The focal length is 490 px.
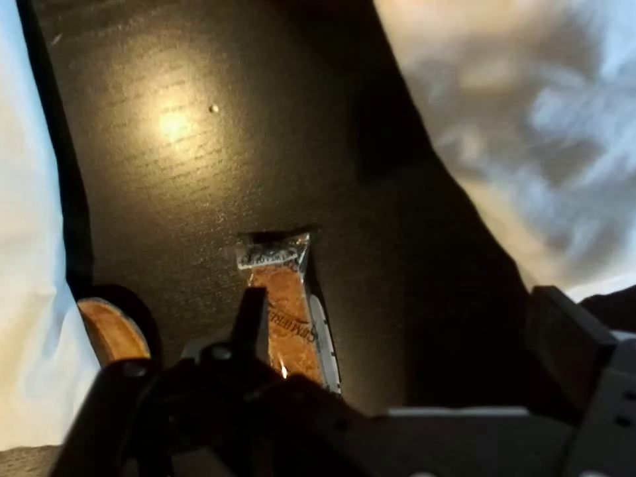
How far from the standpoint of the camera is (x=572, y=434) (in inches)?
3.18

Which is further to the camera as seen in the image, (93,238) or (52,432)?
(52,432)

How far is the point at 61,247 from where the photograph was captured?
243 mm

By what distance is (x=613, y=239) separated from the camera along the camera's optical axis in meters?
0.196

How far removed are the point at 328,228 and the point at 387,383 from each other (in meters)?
0.108

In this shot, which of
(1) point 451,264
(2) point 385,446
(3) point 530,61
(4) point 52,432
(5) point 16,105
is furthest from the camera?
(4) point 52,432

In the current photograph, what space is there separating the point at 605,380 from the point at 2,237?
0.251 meters

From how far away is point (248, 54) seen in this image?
21.5cm

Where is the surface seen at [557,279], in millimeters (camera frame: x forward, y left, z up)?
(204, -99, -17)

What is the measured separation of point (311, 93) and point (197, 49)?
54 mm

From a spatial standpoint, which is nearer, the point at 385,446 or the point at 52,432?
the point at 385,446

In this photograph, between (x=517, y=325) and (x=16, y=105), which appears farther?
(x=517, y=325)

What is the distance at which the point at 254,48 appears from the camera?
21.3 cm

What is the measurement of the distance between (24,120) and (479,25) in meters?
0.196

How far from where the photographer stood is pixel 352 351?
0.930ft

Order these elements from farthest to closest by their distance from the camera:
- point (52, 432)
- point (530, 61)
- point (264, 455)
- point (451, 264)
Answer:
point (52, 432) → point (451, 264) → point (530, 61) → point (264, 455)

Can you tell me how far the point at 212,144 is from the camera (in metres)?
0.233

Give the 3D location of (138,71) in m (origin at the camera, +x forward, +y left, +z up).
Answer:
(0.220, 0.082, 0.076)

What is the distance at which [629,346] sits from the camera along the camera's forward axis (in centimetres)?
11.7

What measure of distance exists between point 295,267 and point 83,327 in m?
0.128

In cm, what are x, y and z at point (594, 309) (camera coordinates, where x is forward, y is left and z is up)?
(26.3, -14.8, -3.8)

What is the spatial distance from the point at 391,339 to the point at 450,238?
7.0 cm

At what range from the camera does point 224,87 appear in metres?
0.221
